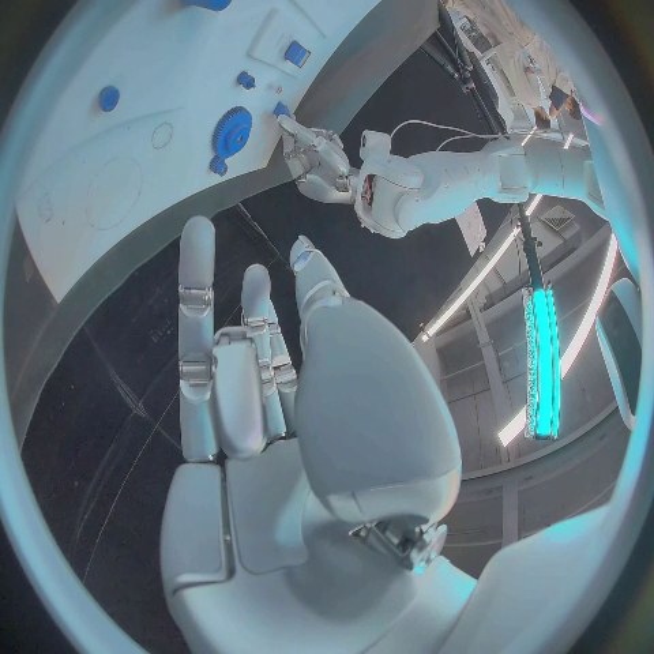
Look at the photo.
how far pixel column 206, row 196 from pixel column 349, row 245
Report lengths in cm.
86.9 centimeters
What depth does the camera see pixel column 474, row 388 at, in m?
2.231 meters
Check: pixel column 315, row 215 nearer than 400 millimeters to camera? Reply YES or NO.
NO
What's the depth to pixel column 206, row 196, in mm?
236 millimeters
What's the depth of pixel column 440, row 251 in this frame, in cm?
98.0 centimeters
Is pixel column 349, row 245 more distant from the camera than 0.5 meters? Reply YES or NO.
YES
